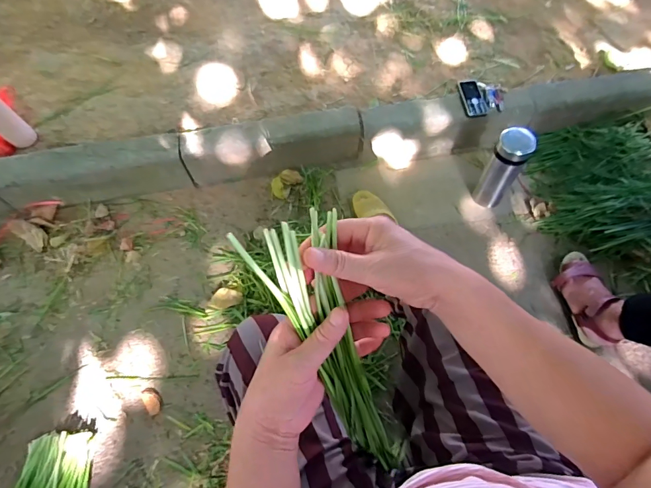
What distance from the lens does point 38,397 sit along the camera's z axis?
0.900m

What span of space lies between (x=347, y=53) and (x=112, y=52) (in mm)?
792

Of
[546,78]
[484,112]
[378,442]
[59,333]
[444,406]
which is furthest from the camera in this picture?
[546,78]

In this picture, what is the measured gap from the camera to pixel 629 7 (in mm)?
1417

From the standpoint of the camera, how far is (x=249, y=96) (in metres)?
1.198

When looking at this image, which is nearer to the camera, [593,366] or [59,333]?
[593,366]

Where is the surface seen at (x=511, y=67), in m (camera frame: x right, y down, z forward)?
(0.609, -0.579, 1.266)

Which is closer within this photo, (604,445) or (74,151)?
(604,445)

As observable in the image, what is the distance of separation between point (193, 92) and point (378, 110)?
1.881 feet

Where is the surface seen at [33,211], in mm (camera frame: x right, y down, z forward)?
(-843, -95, 1113)

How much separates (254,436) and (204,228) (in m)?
0.849

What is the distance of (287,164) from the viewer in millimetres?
1142

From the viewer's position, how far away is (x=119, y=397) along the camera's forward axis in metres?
0.894

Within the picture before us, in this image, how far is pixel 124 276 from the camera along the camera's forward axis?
102.6 centimetres

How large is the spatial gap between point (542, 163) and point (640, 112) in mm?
336

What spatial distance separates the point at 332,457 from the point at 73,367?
0.789 meters

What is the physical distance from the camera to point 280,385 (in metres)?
0.323

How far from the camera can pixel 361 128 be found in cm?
108.5

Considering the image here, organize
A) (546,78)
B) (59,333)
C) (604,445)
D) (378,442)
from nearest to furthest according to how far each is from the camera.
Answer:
(604,445)
(378,442)
(59,333)
(546,78)

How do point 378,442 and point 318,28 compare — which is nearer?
point 378,442

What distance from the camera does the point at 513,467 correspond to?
16.68 inches

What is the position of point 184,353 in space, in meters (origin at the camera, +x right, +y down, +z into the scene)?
(-0.345, 0.267, 0.941)

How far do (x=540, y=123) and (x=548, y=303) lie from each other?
0.555 m
